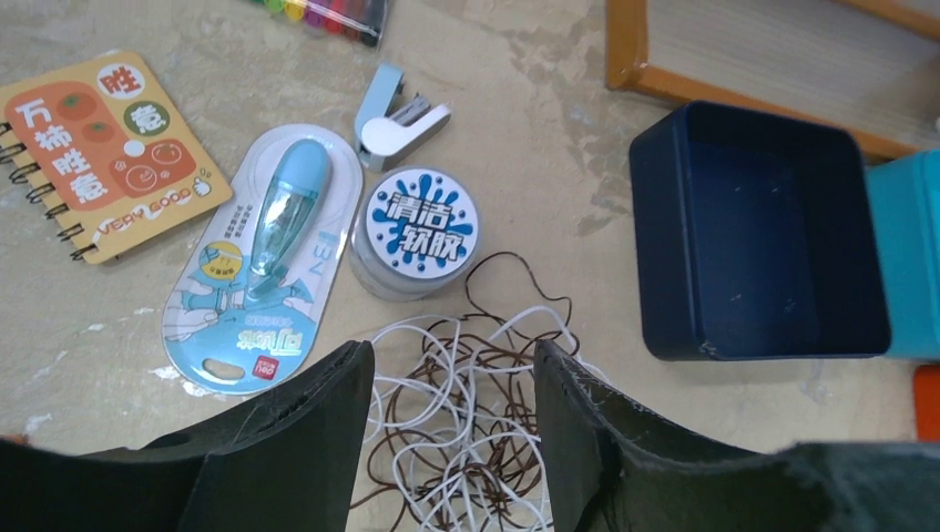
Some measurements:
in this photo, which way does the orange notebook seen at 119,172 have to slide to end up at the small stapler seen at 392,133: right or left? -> right
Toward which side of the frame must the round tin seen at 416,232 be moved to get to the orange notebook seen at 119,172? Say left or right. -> left
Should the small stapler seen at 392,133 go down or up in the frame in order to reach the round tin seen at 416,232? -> down
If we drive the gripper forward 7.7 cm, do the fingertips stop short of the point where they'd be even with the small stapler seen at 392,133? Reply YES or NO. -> YES
